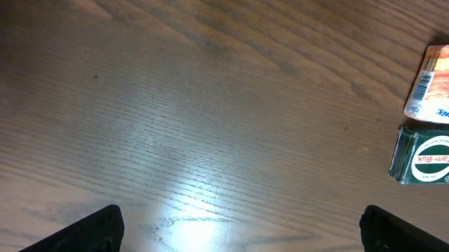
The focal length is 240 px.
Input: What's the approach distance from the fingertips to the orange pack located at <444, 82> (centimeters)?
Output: Close to 16.3 cm.
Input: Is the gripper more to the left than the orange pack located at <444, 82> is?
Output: yep
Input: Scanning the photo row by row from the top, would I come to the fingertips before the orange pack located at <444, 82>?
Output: Nope.
